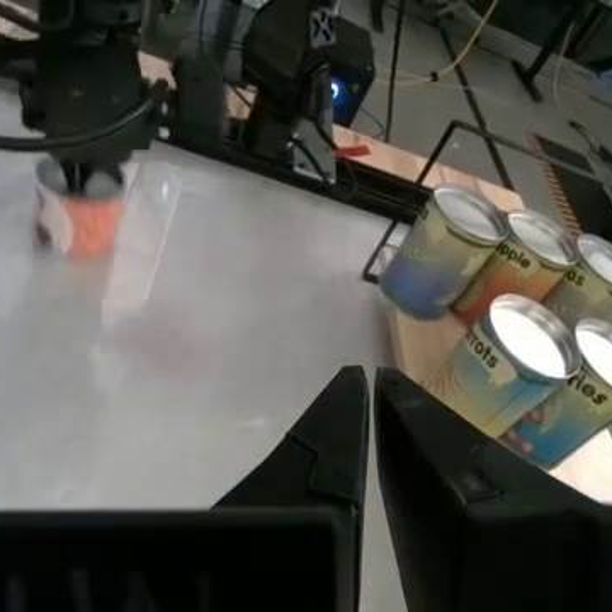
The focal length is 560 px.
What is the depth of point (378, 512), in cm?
38.9
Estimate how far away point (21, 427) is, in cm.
33.5
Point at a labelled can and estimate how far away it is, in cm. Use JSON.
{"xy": [458, 232], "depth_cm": 41.8}
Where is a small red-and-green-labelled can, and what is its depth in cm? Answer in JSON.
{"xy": [600, 281], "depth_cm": 45.0}
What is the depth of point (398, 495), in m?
0.09
